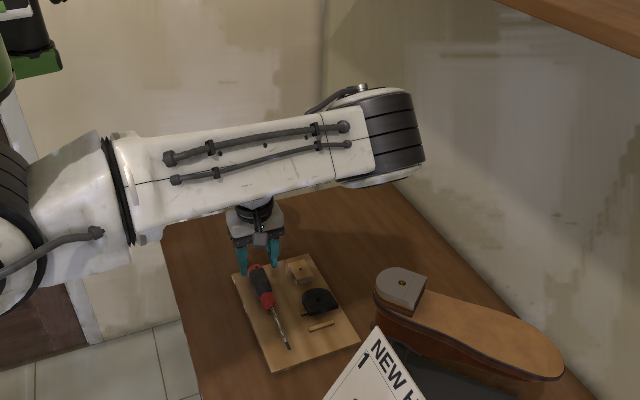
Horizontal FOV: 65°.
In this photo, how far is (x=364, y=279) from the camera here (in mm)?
1032

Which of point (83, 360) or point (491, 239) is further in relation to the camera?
point (83, 360)

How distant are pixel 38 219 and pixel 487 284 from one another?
88.8 centimetres

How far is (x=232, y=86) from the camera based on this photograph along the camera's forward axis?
149.5cm

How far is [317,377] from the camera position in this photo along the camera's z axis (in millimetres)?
844

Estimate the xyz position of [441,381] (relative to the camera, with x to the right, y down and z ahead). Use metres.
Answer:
(0.201, 0.300, 0.830)

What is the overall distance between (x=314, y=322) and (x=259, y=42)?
877 mm

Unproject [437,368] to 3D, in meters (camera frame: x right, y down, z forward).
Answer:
(0.199, 0.285, 0.850)

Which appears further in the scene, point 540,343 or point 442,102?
point 442,102

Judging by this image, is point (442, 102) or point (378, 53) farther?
point (378, 53)

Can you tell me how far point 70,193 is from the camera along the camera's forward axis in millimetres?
342

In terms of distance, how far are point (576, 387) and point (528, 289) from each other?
0.583ft

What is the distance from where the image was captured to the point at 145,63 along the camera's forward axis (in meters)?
1.357

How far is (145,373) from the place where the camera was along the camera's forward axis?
1750 millimetres

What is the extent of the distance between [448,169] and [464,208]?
9.1 cm

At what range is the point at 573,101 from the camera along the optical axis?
2.451 ft

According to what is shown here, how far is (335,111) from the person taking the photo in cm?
46.5

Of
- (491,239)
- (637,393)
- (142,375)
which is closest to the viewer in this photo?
(637,393)

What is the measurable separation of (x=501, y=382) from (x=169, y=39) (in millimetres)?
1141

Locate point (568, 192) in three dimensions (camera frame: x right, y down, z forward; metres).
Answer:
(0.393, -0.012, 0.793)

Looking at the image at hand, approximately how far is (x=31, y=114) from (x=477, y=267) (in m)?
1.175

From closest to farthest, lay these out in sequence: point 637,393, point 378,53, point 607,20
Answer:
point 607,20 < point 637,393 < point 378,53

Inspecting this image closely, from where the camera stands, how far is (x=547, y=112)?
0.797 m
